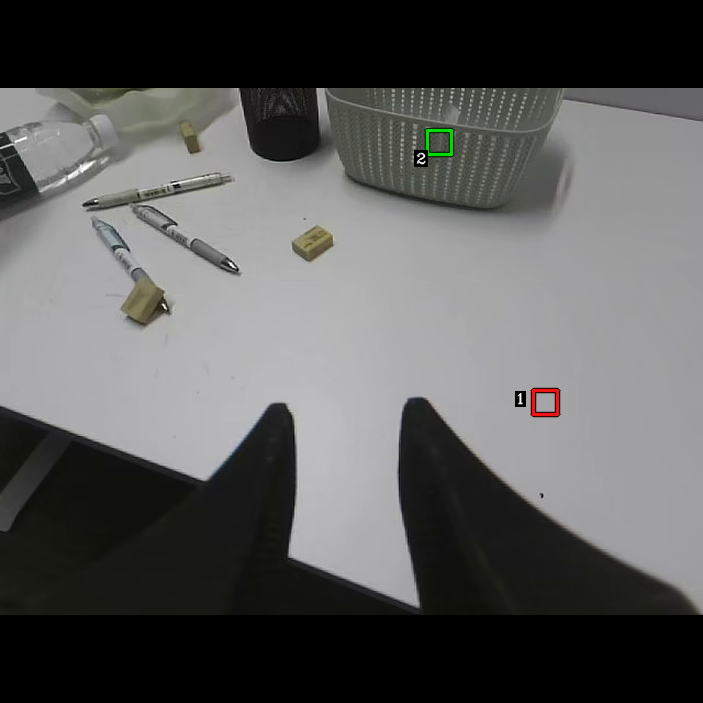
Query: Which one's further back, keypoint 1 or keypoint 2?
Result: keypoint 2
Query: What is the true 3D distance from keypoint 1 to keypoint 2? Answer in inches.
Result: approximately 9.1 inches
